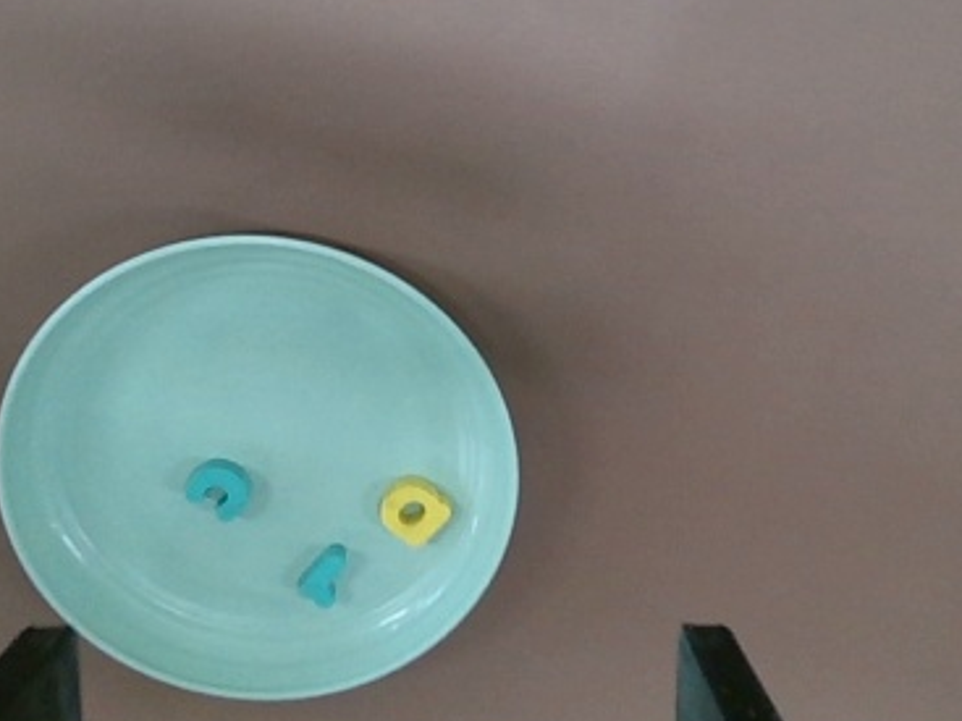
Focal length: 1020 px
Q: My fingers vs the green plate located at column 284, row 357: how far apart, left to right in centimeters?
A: 5.3 centimetres left
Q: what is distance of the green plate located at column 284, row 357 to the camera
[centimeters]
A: 39.4 centimetres
